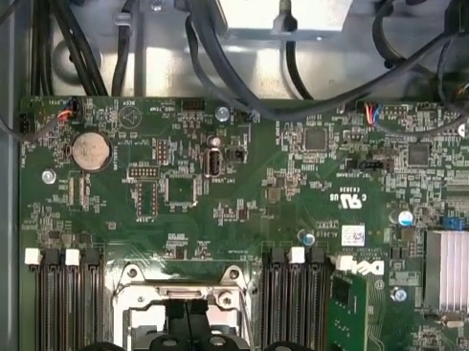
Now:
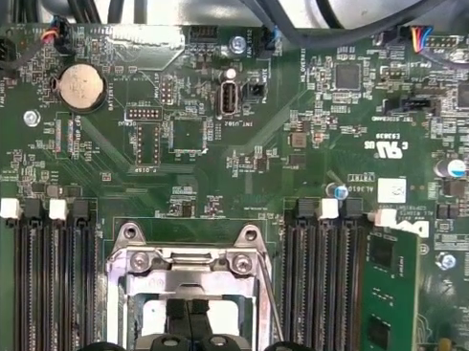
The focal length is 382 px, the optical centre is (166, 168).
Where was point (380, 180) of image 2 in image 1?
[343, 226]
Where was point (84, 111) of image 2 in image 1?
[93, 171]
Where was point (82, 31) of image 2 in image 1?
[91, 102]
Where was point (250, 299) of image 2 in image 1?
[234, 328]
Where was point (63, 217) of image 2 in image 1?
[77, 263]
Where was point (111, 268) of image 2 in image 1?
[117, 303]
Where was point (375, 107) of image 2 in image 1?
[339, 165]
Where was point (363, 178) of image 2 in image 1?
[328, 225]
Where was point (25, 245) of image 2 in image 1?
[44, 286]
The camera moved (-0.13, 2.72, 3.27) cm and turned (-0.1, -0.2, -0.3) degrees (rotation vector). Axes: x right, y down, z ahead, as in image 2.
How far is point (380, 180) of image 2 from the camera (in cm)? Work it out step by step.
Same point in image 1: (343, 226)
Lens distortion: small
With the camera's turn undone = (343, 226) rotated by (0.1, 0.2, 0.3) degrees = (344, 226)
Shift in y = 226 - 180 = 46 px
Pixels from centre = 226 - 168 = 58 px
Depth = (focal length * move down - pixels from centre * move ahead) / shift = (382 * 2.72 - 58 * 3.27) / 46 = (1039.04 - 189.66) / 46 = 849.38 / 46 = 18.5 cm
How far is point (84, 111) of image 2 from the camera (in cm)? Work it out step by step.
Same point in image 1: (93, 171)
Lens distortion: small
With the camera's turn undone = (93, 171) rotated by (0.1, 0.2, 0.3) degrees = (94, 170)
Shift in y = 170 - 111 = 59 px
Pixels from centre = 170 - 168 = 2 px
Depth = (focal length * move down - pixels from centre * move ahead) / shift = (382 * 2.72 - 2 * 3.27) / 59 = (1039.04 - 6.54) / 59 = 1032.5 / 59 = 17.5 cm
